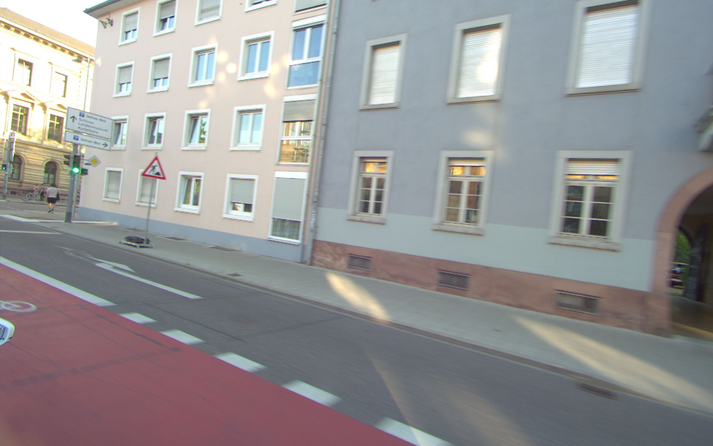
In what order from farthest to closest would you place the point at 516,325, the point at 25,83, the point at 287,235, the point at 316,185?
the point at 25,83 > the point at 287,235 > the point at 316,185 > the point at 516,325

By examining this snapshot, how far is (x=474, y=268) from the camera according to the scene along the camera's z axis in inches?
377

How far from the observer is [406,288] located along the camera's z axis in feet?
33.2

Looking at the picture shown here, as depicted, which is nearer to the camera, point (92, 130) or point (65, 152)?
point (92, 130)

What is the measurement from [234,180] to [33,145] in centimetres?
3811

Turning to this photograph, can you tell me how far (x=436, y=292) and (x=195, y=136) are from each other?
45.0 ft

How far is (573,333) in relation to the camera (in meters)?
7.32

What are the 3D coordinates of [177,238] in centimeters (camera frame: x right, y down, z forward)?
(-798, 21, 1619)

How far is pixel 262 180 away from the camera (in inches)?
543

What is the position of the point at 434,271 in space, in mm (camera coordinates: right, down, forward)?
(2114, 1014, 10131)

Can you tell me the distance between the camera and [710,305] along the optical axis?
1433 centimetres

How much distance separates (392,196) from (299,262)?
4014mm

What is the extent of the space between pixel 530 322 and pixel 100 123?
66.0ft

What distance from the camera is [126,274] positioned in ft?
25.9

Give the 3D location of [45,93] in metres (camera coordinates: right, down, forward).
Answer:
(-33.31, -14.31, 39.00)

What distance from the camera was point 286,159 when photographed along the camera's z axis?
13567 millimetres

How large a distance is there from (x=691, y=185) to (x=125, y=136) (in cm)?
2206

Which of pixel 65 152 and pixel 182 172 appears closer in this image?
pixel 182 172

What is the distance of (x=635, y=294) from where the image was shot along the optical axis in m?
7.78

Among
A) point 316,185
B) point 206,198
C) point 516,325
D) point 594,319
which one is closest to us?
point 516,325

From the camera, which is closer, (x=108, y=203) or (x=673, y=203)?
(x=673, y=203)

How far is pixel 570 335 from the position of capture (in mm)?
7098

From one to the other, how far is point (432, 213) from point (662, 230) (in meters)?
5.02
